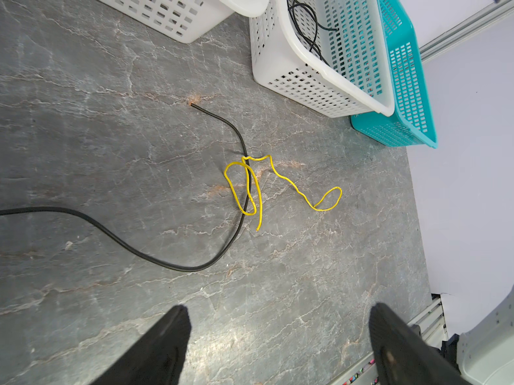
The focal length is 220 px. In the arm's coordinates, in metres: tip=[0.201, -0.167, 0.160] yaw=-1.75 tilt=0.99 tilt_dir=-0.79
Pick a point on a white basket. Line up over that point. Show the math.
White basket: at (344, 88)
Spot straight below the gripper: (165, 291)
Offset right in the picture ≈ 0.144 m
Offset up in the picture ≈ 0.214 m
Picture right, in the arm's axes = (cos(yaw), sin(yaw)) = (cos(-1.75), sin(-1.75)) = (-0.178, -0.984)
Picture up, in the arm's axes = (-sin(yaw), cos(yaw)) = (0.984, -0.178)
Move = offset right * picture right + offset up * picture up = 0.144 * (-0.178, -0.984) + 0.214 * (0.984, -0.178) = (0.185, -0.180) m
New position = tip + move = (0.201, -0.167) + (0.185, -0.180) = (0.386, -0.347) m
Distance to move = sqrt(0.185^2 + (-0.180)^2) = 0.258 m
Already lined up (within 0.02 m)? 0.258 >= 0.02, so no
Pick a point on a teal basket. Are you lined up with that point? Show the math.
Teal basket: at (407, 128)
Spot straight below the gripper: (165, 291)
Offset right in the picture ≈ 0.358 m
Offset up in the picture ≈ 0.249 m
Picture right, in the arm's axes = (cos(yaw), sin(yaw)) = (cos(-1.75), sin(-1.75)) = (-0.178, -0.984)
Picture up, in the arm's axes = (-sin(yaw), cos(yaw)) = (0.984, -0.178)
Move = offset right * picture right + offset up * picture up = 0.358 * (-0.178, -0.984) + 0.249 * (0.984, -0.178) = (0.181, -0.397) m
New position = tip + move = (0.201, -0.167) + (0.181, -0.397) = (0.382, -0.564) m
Distance to move = sqrt(0.181^2 + (-0.397)^2) = 0.436 m
Lined up (within 0.02 m)? 0.436 >= 0.02, so no
